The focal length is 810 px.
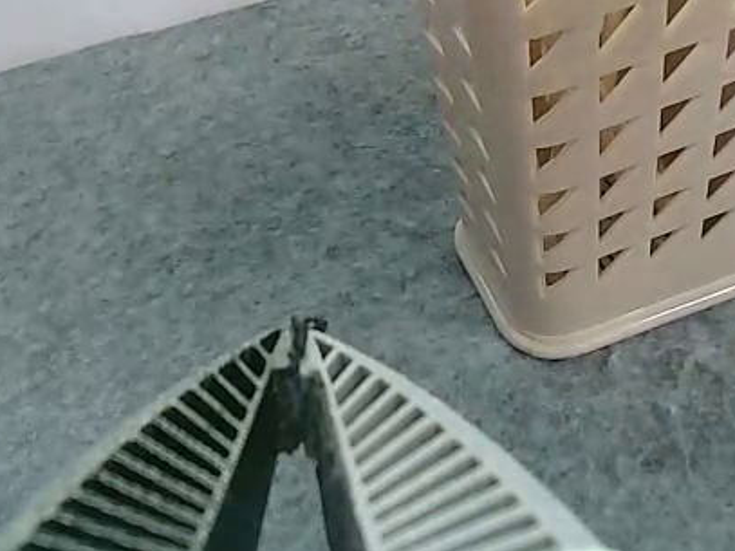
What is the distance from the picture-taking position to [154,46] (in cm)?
44.2

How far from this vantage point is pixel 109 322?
0.306 meters

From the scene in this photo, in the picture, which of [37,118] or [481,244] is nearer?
[481,244]

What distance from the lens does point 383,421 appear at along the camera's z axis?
0.345 feet

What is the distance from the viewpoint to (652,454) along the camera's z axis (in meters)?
0.230

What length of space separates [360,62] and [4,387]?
21.4cm

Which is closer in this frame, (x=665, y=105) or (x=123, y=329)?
(x=665, y=105)

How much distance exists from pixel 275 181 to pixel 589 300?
0.493 feet

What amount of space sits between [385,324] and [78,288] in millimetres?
129

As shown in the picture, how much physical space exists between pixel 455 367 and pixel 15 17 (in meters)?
0.338

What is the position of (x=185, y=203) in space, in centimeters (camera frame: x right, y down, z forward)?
(-7.8, -3.1, 34.3)

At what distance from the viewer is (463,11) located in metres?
0.178

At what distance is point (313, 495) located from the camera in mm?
242

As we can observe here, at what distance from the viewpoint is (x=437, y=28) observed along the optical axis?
0.207 meters

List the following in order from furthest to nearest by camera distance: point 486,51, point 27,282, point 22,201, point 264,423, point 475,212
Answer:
1. point 22,201
2. point 27,282
3. point 475,212
4. point 486,51
5. point 264,423

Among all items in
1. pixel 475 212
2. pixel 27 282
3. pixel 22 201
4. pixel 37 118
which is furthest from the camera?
pixel 37 118

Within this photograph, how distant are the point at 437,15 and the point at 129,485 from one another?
14.7cm

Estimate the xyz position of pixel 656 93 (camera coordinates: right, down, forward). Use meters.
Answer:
(0.067, -0.042, 0.191)

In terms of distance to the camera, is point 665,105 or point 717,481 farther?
point 717,481

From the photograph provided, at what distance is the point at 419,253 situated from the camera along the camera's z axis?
297mm

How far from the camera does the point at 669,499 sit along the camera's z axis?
0.221m

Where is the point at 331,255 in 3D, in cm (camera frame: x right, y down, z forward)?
(-1.4, -0.7, 30.5)

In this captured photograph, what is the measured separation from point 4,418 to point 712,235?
0.778ft
